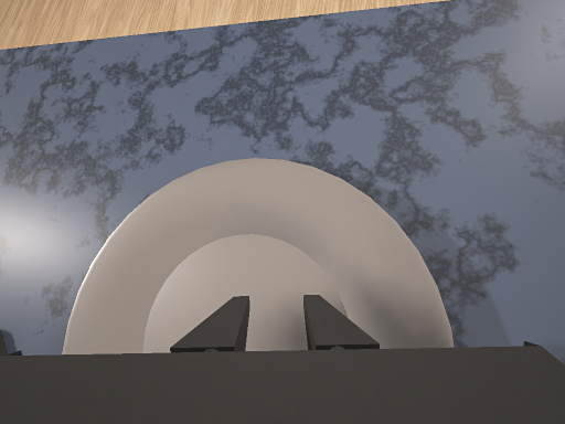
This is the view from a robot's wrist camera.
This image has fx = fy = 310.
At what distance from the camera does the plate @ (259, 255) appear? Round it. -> Around 21 centimetres.
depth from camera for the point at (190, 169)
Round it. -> Depth: 24 centimetres.
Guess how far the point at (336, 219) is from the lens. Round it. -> Close to 19 centimetres.
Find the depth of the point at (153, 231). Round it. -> Roughly 22 centimetres from the viewpoint.
